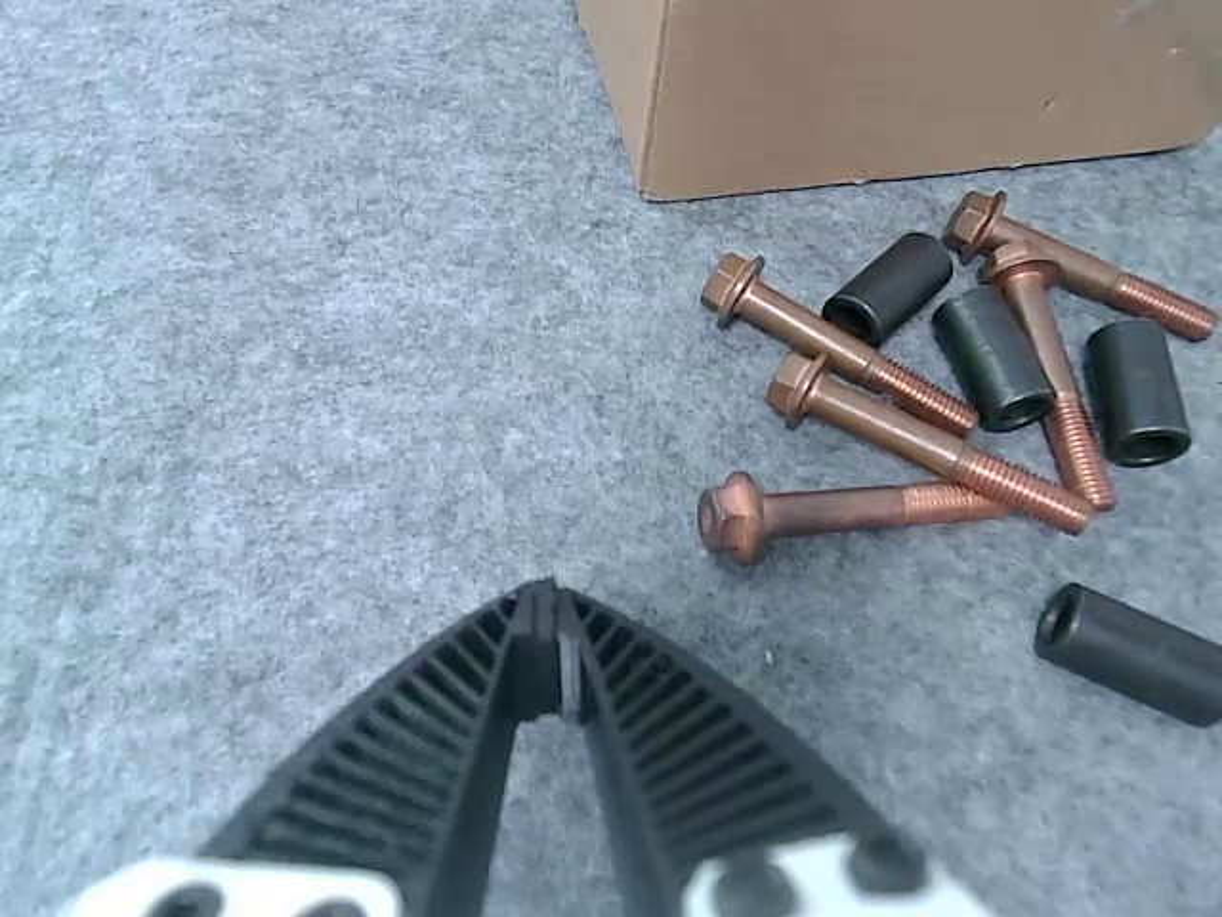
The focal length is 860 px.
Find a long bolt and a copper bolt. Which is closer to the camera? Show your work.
Long bolt: at (804, 390), depth ≈ 20.3 cm
Copper bolt: at (978, 228), depth ≈ 23.7 cm
Comparison: 20.3 < 23.7
Answer: long bolt
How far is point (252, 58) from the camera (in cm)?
26.8
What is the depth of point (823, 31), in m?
0.211
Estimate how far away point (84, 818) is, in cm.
15.9
